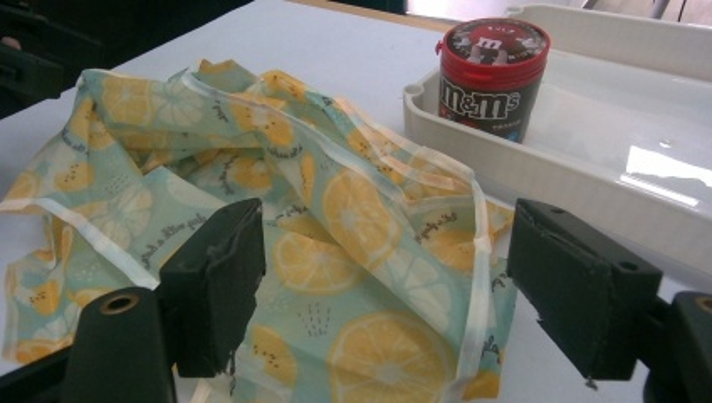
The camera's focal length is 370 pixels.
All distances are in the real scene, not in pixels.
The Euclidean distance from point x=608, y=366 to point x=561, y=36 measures 14 in.
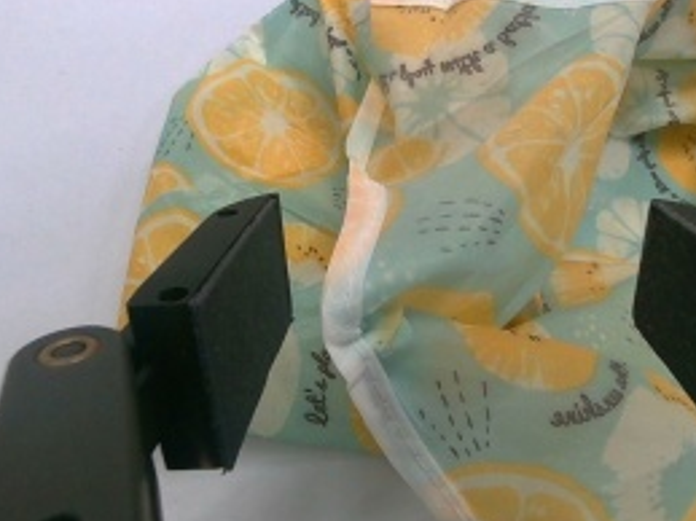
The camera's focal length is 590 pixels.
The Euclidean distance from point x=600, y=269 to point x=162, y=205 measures 5 in.
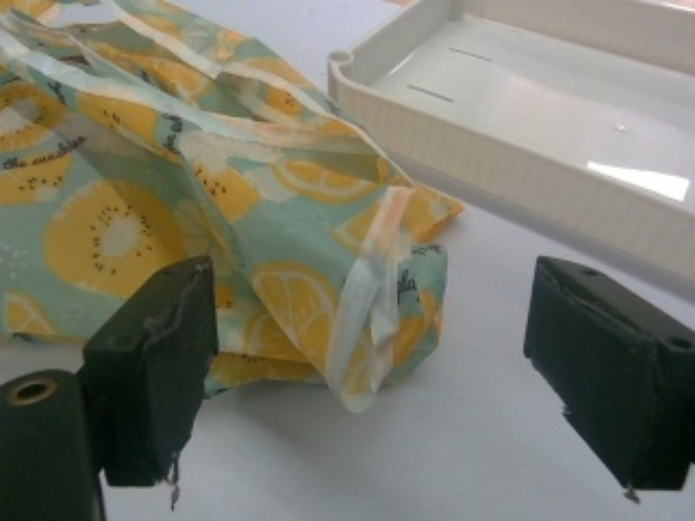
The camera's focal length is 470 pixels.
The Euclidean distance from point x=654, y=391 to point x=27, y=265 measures 7 in.
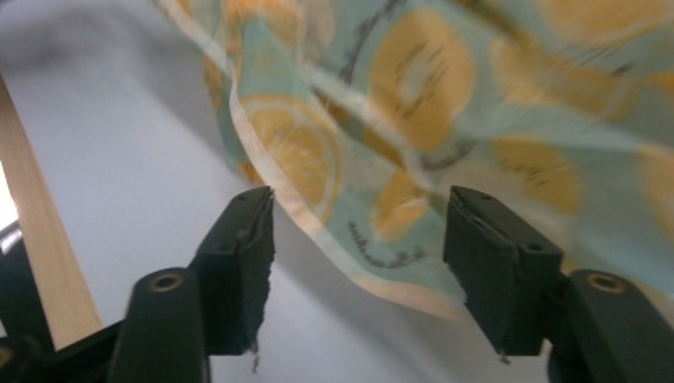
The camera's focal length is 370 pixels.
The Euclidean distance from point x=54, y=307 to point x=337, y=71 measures 7 in.
